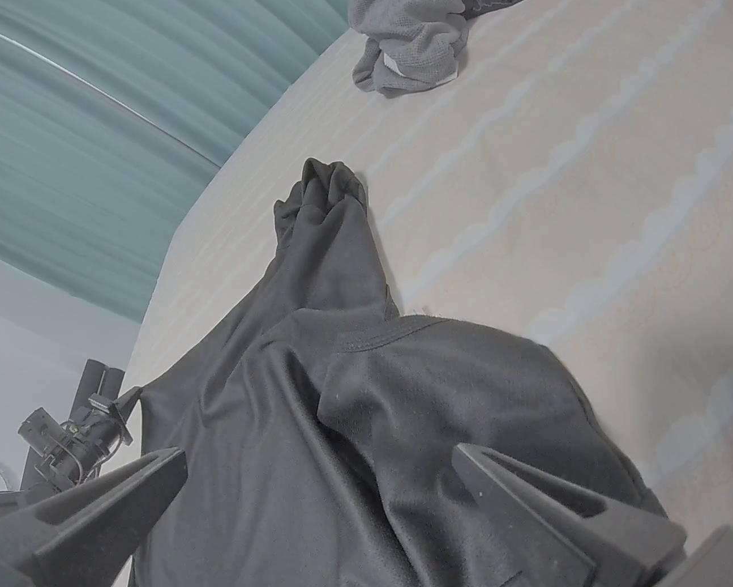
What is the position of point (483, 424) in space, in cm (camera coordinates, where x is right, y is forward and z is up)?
(5.5, 12.5, -5.8)

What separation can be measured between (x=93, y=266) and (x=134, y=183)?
2.709 ft

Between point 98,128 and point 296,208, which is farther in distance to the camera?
point 98,128

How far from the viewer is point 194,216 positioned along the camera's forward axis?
3.315 ft

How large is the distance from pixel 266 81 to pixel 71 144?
1.152m

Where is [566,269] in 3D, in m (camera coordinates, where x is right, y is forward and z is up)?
(0.102, 0.138, 0.013)

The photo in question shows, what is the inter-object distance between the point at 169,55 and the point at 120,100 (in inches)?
13.64

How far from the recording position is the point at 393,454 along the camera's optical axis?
133 millimetres

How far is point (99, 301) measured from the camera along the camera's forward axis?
5.878 ft

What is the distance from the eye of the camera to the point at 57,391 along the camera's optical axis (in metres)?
1.334

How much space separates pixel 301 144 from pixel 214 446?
1.596 feet

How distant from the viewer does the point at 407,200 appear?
237 millimetres

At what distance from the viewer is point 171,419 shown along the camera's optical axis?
330mm

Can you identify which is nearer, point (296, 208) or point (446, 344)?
point (446, 344)

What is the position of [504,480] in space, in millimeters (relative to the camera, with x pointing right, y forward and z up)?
(39, 68, -49)

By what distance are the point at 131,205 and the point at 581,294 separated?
6.734 feet

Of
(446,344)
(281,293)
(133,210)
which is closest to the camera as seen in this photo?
(446,344)

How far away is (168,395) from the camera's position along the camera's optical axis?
1.176 ft

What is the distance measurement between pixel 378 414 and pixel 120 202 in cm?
201.8

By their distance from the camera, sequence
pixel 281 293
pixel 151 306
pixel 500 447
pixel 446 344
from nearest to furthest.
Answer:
pixel 500 447, pixel 446 344, pixel 281 293, pixel 151 306

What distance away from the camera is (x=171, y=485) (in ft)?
0.215

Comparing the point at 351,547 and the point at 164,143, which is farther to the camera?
the point at 164,143

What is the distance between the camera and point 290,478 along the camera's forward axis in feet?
0.573
